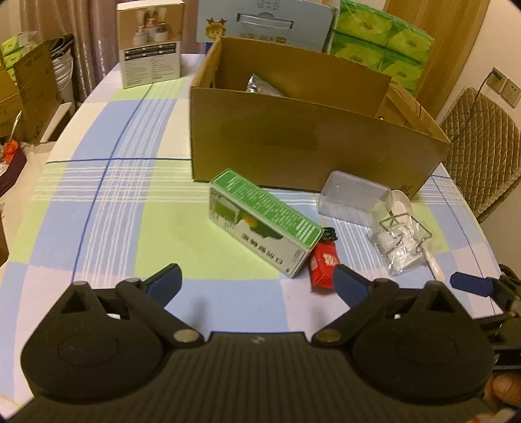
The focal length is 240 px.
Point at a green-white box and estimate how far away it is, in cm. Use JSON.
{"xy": [281, 235], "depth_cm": 20.9}
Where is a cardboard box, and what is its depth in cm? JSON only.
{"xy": [348, 119], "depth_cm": 22.4}
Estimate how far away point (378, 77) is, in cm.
37.0
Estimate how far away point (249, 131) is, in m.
0.24
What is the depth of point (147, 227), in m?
0.25
